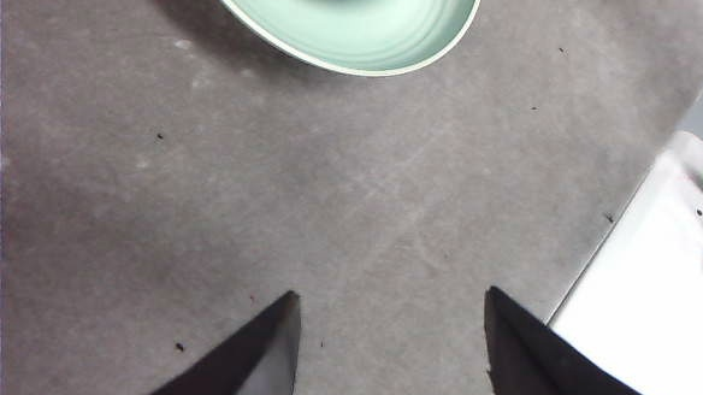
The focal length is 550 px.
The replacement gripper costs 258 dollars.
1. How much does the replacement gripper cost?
The replacement gripper costs 258 dollars.
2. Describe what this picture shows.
A pale green dish sits at the top of a speckled grey surface, with a white object at the right and two dark gripper fingers at the bottom.
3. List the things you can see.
pale green dish, white object, grey surface, two dark gripper fingers
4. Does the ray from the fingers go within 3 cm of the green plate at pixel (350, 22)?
No
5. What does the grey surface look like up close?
mottled, with scuffs and dark specks
